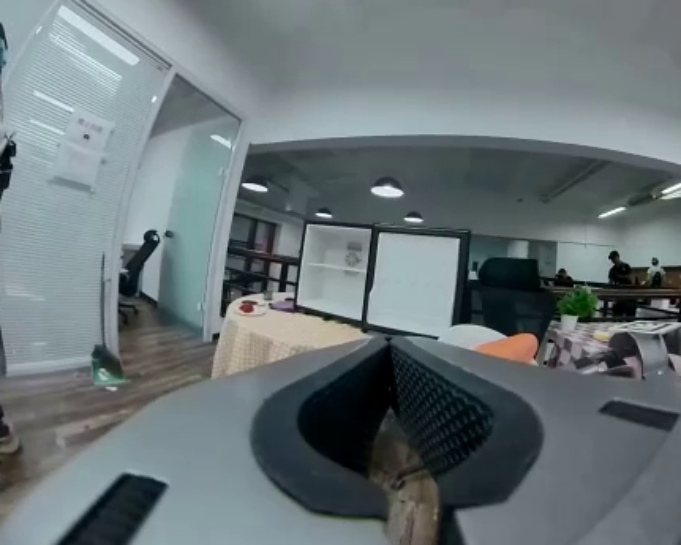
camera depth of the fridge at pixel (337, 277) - 52.0 inches.
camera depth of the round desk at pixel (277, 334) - 35.9 inches.
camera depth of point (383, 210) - 163.9 inches.
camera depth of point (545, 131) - 45.0 inches.
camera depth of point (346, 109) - 72.7 inches.
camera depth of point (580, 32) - 28.5 inches.
